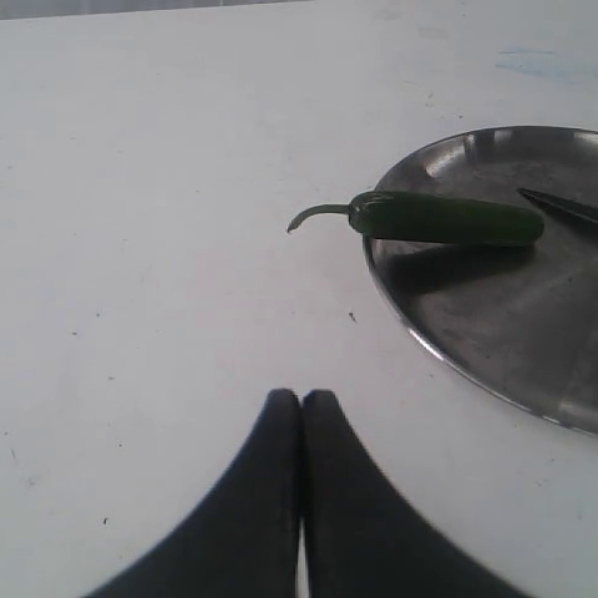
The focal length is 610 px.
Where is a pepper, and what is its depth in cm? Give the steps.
Position in the image: (445, 219)
Endpoints: (308, 209), (543, 226)
Size in pixels = √((543 − 308)² + (226 − 209)²) = 236 px
Actual size ≈ 13.2 cm
Depth = focal length × actual size / size in pixels = 610 × 13.2 / 236 = 34.1 cm
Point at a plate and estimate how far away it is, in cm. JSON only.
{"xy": [518, 335], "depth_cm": 29.3}
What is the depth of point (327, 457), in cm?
8.9
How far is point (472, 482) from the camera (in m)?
0.233
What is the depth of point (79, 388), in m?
0.268
